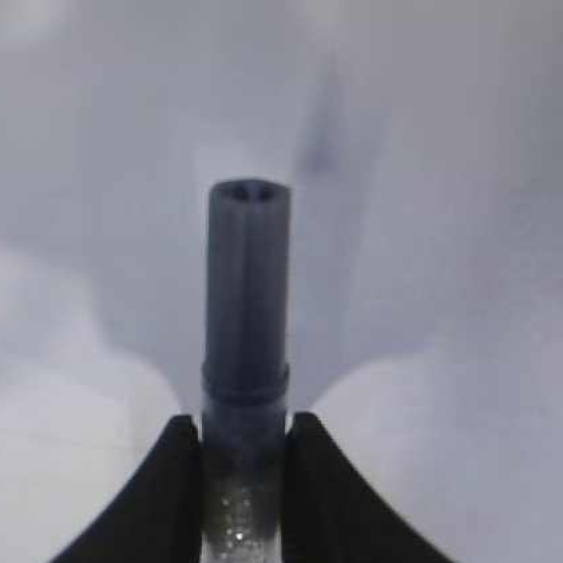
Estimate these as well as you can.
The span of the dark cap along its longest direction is 3.5 cm.
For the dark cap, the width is 1.2 cm.
